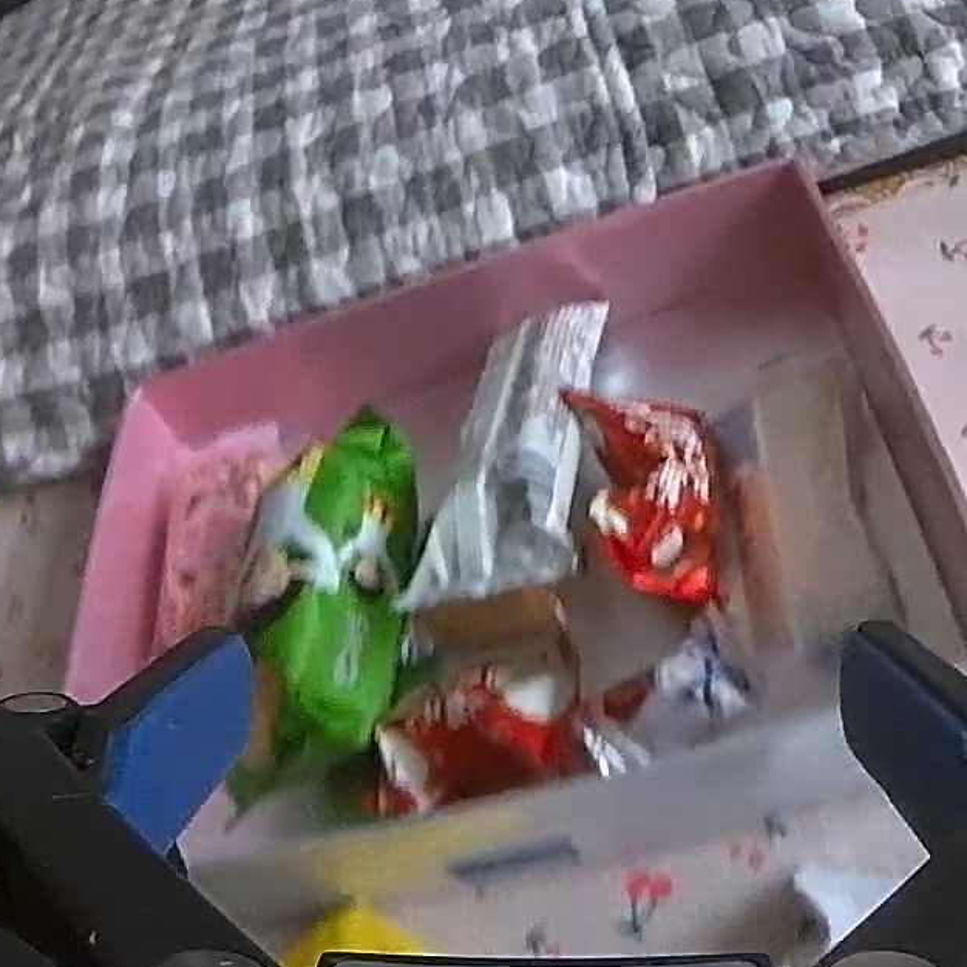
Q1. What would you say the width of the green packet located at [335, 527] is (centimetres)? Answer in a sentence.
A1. Side to side, the width of the green packet located at [335, 527] is about 4.5 cm.

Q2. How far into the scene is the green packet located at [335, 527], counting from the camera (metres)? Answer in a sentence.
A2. Relative to the camera, the green packet located at [335, 527] sits at a depth of 0.311 m.

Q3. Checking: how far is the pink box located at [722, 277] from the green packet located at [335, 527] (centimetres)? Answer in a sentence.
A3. The estimated distance from the green packet located at [335, 527] to the pink box located at [722, 277] is 16.0 cm.

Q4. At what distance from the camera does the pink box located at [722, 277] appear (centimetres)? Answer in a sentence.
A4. The distance between the lens and the pink box located at [722, 277] is 39.0 cm.

